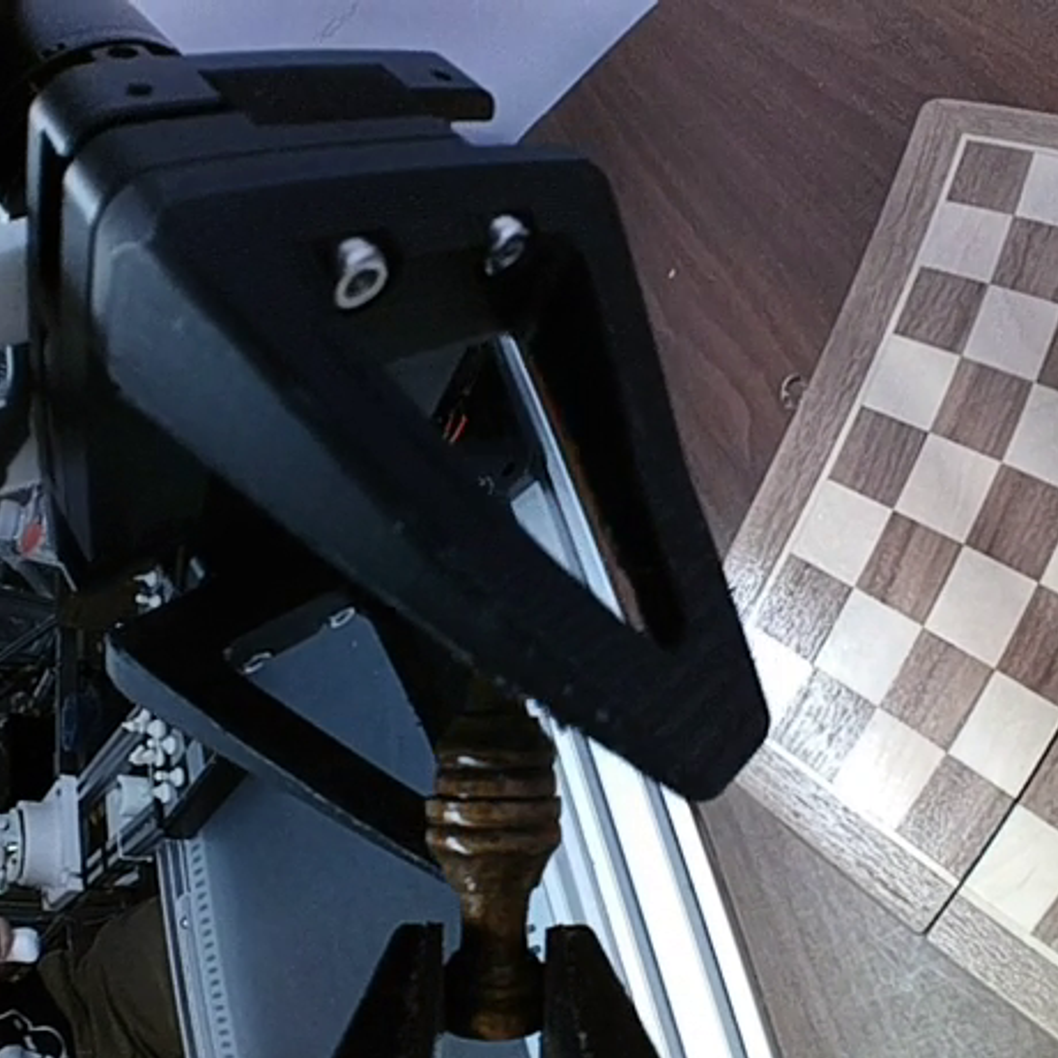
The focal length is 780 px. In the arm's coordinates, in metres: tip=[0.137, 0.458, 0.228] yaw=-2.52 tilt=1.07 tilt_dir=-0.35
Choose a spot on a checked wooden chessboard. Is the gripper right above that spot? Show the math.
Checked wooden chessboard: pixel (967, 557)
Going straight down, the gripper lands at: (494, 963)
Offset right in the image: about 0.035 m
Offset up in the image: about 0.093 m
Image right, in the arm's axes = (cos(yaw), sin(yaw)) = (cos(-2.52), sin(-2.52)) = (-0.813, -0.582)
Image up, in the arm's axes = (-sin(yaw), cos(yaw)) = (0.582, -0.813)
Move = offset right * image right + offset up * image up = 0.035 * (-0.813, -0.582) + 0.093 * (0.582, -0.813) = (0.026, -0.096) m
Target = tip + move = (0.137, 0.458) + (0.026, -0.096) = (0.163, 0.362) m
Length of the move = sqrt(0.026^2 + (-0.096)^2) = 0.099 m
Lined up (within 0.02 m)? 0.099 >= 0.02, so no
